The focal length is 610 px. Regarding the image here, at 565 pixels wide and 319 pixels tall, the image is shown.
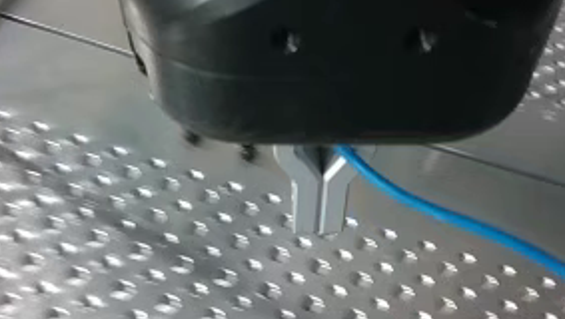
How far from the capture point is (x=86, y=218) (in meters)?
0.277

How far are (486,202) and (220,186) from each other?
14.2 centimetres

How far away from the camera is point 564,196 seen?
339 millimetres

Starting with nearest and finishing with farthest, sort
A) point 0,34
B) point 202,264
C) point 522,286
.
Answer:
point 202,264, point 522,286, point 0,34

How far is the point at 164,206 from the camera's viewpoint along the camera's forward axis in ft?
0.940

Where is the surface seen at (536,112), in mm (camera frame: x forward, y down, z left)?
(379, -29, -156)

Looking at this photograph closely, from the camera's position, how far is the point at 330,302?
270 mm

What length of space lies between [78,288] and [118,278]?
0.017 meters

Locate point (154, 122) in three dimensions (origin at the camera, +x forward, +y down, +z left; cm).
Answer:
(31.8, -1.9, 6.7)

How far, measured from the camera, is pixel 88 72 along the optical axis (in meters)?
0.332

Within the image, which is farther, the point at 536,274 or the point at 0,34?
the point at 0,34

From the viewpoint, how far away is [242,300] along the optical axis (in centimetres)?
26.4

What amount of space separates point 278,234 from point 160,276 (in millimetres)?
59

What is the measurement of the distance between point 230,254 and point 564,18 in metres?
0.320

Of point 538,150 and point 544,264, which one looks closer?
point 544,264

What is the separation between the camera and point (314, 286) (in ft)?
0.898

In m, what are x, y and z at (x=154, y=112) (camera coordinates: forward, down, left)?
(0.322, -0.025, 0.068)

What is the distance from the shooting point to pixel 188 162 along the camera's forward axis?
30.6cm

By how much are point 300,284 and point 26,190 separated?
0.436 ft

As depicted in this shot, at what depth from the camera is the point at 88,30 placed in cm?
35.3

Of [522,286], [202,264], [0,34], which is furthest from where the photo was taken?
[0,34]

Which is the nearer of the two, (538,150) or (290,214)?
(290,214)

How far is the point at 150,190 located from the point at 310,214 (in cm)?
14.7
